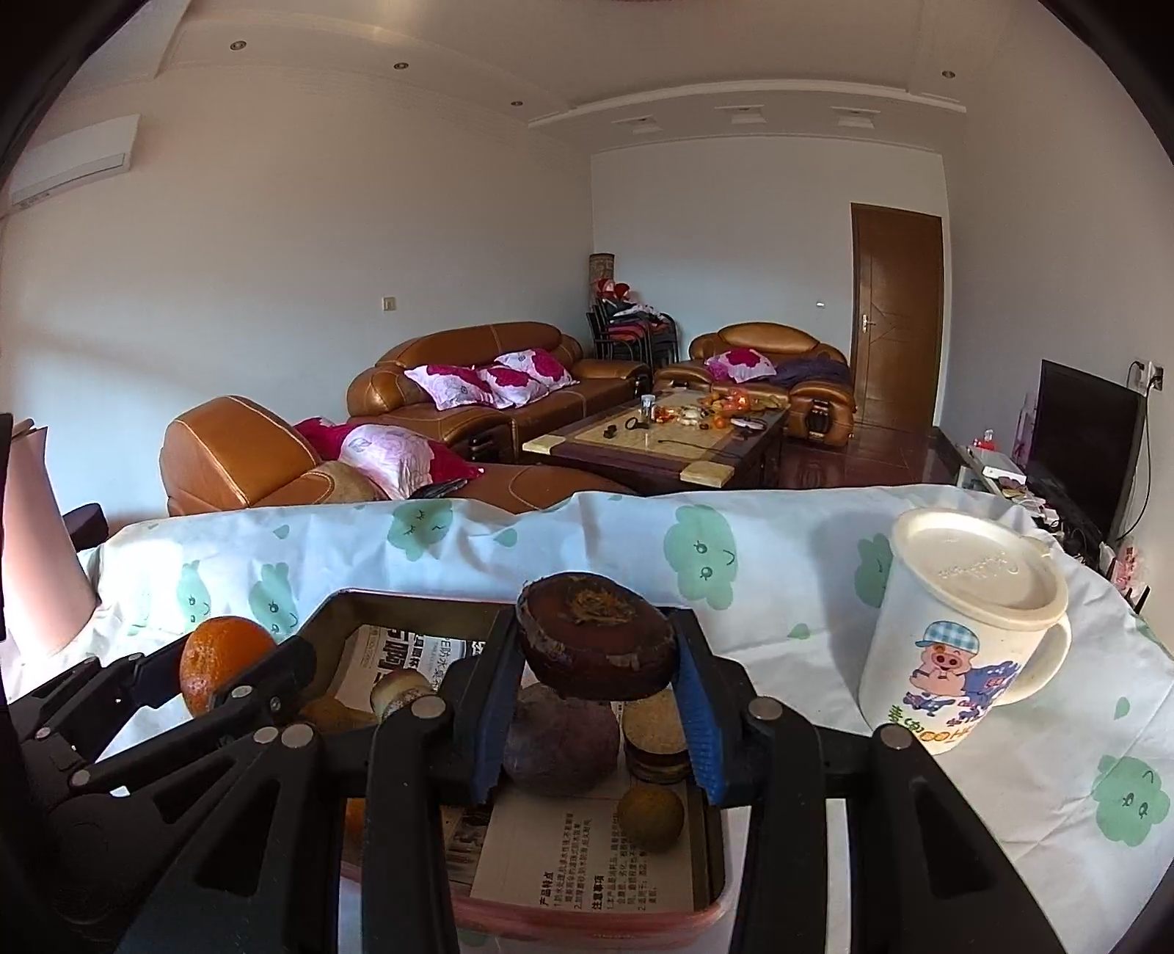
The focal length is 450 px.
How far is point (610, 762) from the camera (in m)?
0.153
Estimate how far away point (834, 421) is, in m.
2.833
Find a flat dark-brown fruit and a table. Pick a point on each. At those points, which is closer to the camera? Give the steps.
Flat dark-brown fruit: at (596, 646), depth ≈ 9.8 cm
Table: at (808, 588), depth ≈ 24.3 cm
Comparison: 9.8 < 24.3
Closer to the camera: flat dark-brown fruit
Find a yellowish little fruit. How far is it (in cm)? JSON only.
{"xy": [651, 817], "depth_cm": 13.3}
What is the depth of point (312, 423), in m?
1.667
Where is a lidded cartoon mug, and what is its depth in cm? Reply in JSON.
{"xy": [962, 639], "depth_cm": 12.3}
